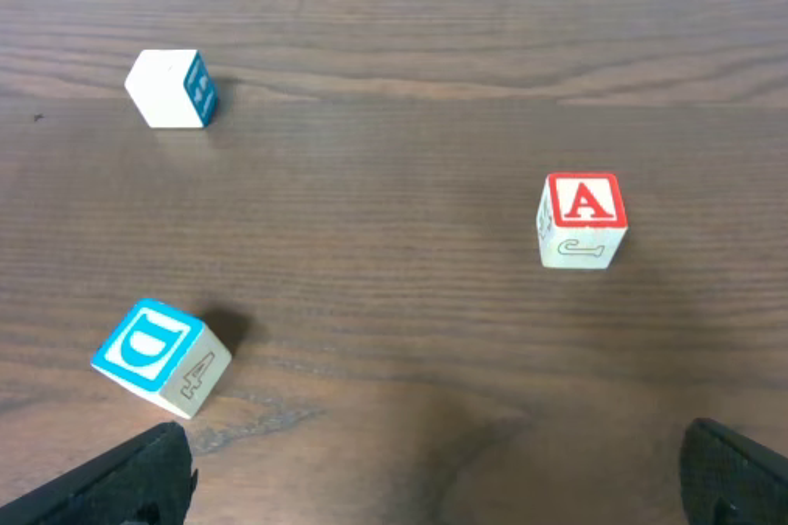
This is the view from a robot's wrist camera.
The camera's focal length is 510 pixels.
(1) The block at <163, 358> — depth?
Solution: about 0.174m
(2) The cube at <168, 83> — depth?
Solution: about 0.252m
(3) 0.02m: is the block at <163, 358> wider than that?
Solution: yep
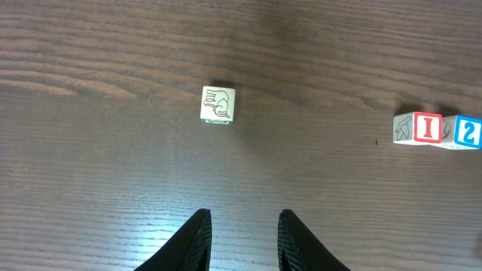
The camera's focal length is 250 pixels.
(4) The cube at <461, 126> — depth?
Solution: about 0.238m
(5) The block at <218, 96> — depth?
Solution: about 0.225m
